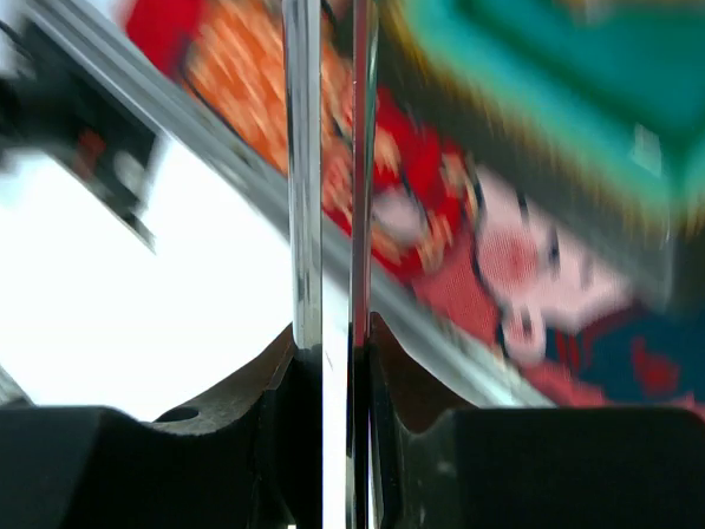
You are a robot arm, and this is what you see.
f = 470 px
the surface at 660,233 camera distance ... 18.0 centimeters
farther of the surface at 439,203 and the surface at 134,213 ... The surface at 134,213
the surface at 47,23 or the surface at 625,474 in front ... The surface at 625,474
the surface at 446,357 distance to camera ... 26.4 centimeters
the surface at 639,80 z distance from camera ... 18.0 centimeters
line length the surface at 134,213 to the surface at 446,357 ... 28.2 centimeters
